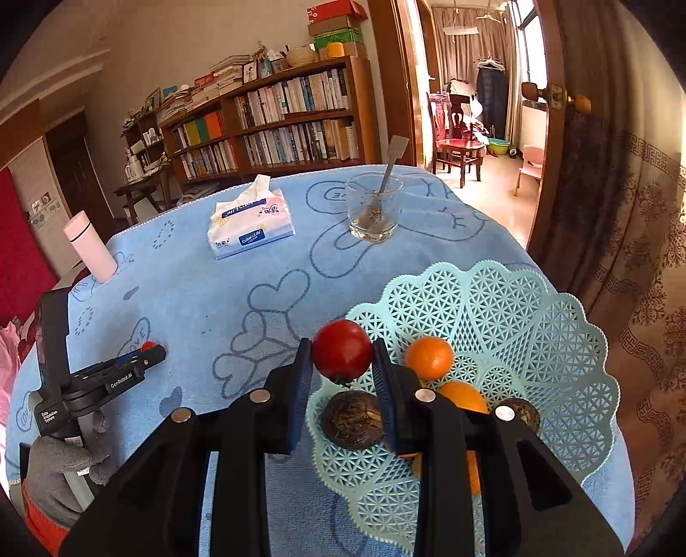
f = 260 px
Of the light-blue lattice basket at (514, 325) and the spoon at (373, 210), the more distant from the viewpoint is the spoon.
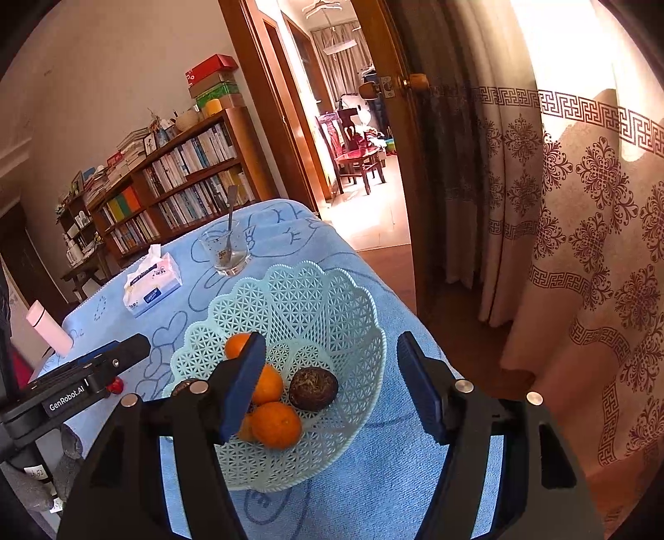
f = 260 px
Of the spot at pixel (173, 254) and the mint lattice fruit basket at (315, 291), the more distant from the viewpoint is the spot at pixel (173, 254).
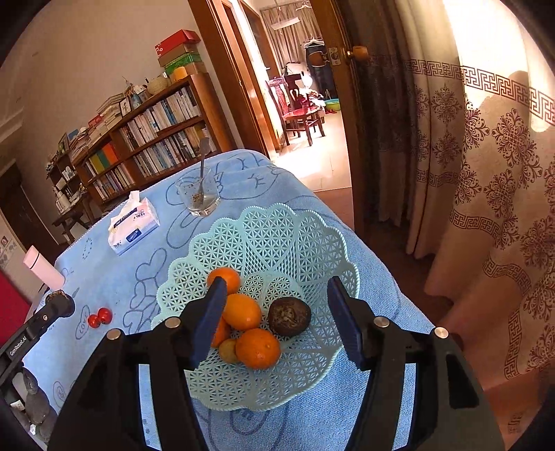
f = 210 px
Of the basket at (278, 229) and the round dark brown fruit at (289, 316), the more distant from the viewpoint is the basket.
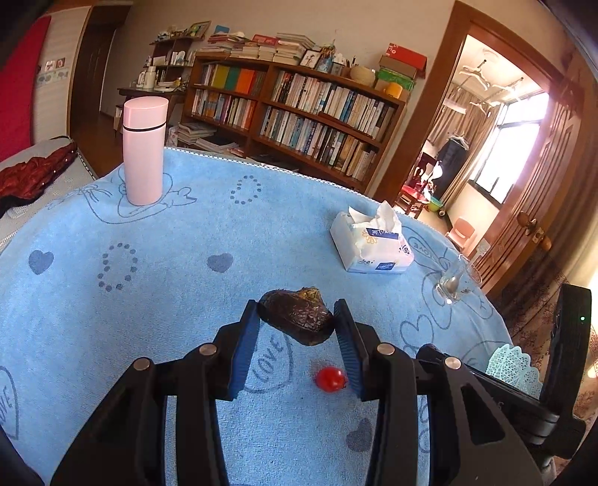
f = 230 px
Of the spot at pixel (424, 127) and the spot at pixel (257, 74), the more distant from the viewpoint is the spot at pixel (257, 74).
